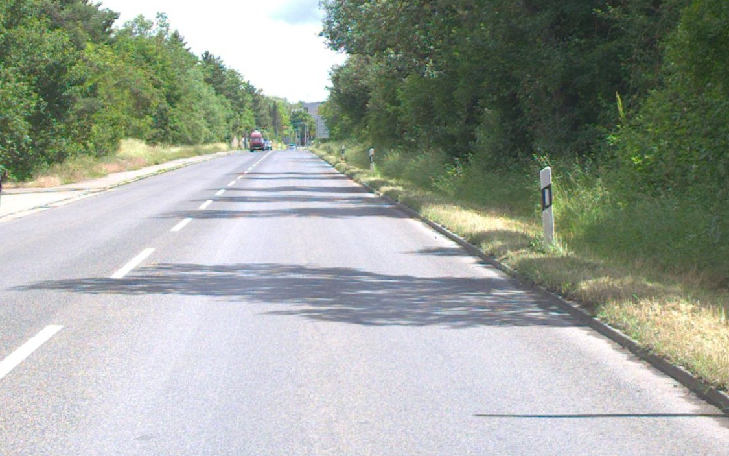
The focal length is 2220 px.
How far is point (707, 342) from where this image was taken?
1476 cm

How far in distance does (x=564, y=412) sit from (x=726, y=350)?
1994 mm

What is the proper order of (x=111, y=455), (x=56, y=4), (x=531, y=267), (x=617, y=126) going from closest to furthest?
(x=111, y=455)
(x=531, y=267)
(x=617, y=126)
(x=56, y=4)

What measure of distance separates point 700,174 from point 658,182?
82.7 inches

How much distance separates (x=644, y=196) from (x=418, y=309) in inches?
635

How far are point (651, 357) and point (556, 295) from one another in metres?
5.92

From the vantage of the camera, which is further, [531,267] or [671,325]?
[531,267]

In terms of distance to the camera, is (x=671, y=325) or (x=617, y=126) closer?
(x=671, y=325)

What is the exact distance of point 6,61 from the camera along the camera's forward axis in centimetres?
7546

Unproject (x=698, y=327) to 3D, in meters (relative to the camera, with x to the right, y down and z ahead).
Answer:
(2.31, 0.68, 15.42)

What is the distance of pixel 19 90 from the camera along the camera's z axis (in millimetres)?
74447

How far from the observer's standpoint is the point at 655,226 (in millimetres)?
28853

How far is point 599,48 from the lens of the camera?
141 feet

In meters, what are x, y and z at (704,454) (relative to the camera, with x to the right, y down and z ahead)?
(1.64, 1.08, 10.78)

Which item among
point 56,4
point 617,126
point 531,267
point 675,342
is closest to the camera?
point 675,342

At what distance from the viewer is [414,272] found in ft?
81.8

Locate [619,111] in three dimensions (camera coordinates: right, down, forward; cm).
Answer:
(482, -218, 4200)

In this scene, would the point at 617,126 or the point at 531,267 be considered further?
the point at 617,126

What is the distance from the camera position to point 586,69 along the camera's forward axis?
4231 centimetres

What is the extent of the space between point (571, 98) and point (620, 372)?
1166 inches

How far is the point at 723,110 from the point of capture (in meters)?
34.4

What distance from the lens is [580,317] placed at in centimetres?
1895

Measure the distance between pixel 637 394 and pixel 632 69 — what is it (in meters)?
29.5
